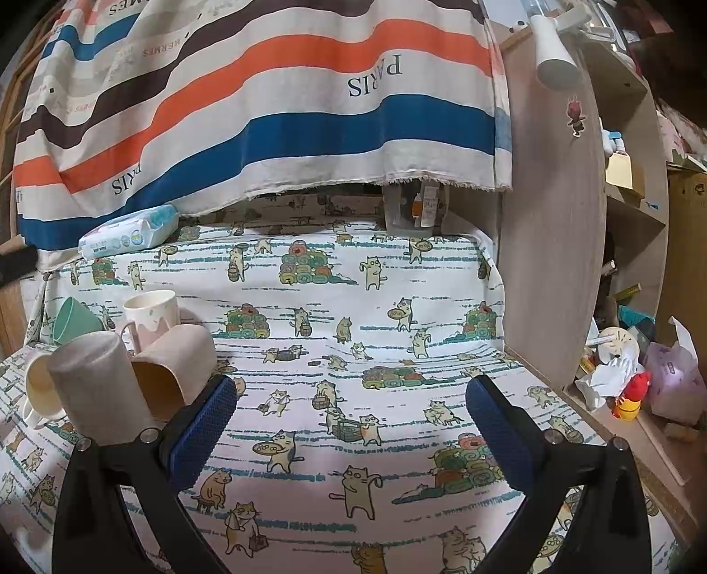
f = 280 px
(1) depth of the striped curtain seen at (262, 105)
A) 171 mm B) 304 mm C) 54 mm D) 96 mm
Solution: B) 304 mm
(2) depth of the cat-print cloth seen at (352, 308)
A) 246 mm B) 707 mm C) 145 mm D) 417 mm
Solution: D) 417 mm
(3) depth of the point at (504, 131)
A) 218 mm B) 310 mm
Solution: B) 310 mm
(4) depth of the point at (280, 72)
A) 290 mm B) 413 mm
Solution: A) 290 mm
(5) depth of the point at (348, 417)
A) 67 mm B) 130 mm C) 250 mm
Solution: C) 250 mm
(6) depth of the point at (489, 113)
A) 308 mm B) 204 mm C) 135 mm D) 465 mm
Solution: A) 308 mm
